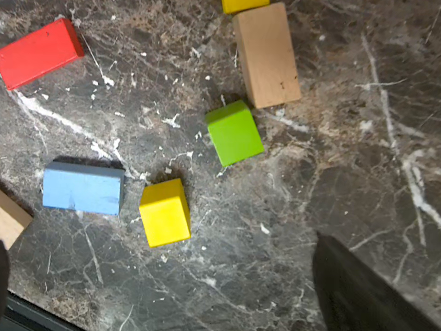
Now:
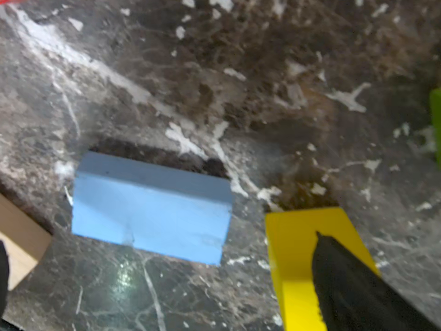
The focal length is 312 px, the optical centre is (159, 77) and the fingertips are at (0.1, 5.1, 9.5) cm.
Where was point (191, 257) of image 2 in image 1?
[105, 214]
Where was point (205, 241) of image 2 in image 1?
[110, 200]
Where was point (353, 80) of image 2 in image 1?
[171, 112]
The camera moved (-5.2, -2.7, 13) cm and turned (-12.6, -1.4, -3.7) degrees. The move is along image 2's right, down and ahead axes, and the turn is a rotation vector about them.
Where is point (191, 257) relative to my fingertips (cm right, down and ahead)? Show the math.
In image 1: (105, 214)
Lens distortion: small
With the camera's turn undone = (105, 214) rotated by (12.6, 1.4, 3.7) degrees = (110, 135)
Disparity in y = 135 - 257 = -122 px
Pixels from centre = 135 - 77 = 58 px
Depth = (focal length * move down - pixels from centre * move ahead) / disparity = (312 * (-2.7) - 58 * 13) / (-122) = (-842.4 - 754) / (-122) = -1596.4 / (-122) = 13.1 cm
Right of the camera: about 1.4 cm
Down from the camera: about 7.1 cm
Offset = (right, down, depth) - fingertips = (1.4, 7.1, 13.1) - (0.1, 5.1, 9.5) = (1.3, 2.0, 3.6) cm
If I closed now, would that point be between the fingertips? no
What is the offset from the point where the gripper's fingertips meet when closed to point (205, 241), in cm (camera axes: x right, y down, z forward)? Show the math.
In image 1: (110, 200)
Lens distortion: small
With the camera's turn undone = (110, 200) rotated by (12.6, 1.4, 3.7) degrees = (115, 123)
Disparity in y = 123 - 241 = -118 px
Pixels from centre = 123 - 77 = 46 px
Depth = (focal length * move down - pixels from centre * move ahead) / disparity = (312 * (-2.7) - 46 * 13) / (-118) = (-842.4 - 598) / (-118) = -1440.4 / (-118) = 12.2 cm
Right of the camera: about 1.8 cm
Down from the camera: about 6.0 cm
Offset = (right, down, depth) - fingertips = (1.8, 6.0, 12.2) - (0.1, 5.1, 9.5) = (1.7, 0.9, 2.7) cm
If I closed now, would that point be between the fingertips? no
